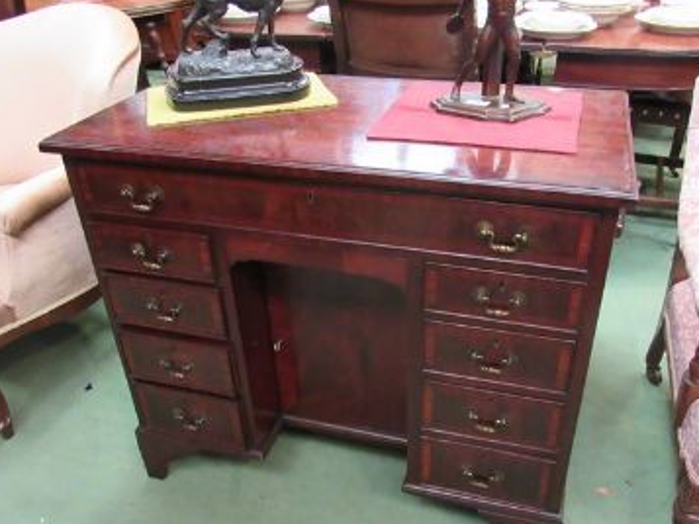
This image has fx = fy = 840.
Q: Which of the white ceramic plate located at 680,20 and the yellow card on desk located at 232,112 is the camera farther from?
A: the white ceramic plate
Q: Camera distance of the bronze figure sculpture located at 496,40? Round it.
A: approximately 1.6 m
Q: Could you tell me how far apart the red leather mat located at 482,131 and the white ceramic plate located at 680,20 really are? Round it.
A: approximately 1.2 m
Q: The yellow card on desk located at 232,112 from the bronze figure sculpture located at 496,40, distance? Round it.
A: approximately 0.5 m
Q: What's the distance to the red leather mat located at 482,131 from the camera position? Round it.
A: approximately 1.6 m
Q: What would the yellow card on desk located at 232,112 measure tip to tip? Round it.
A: approximately 0.4 m
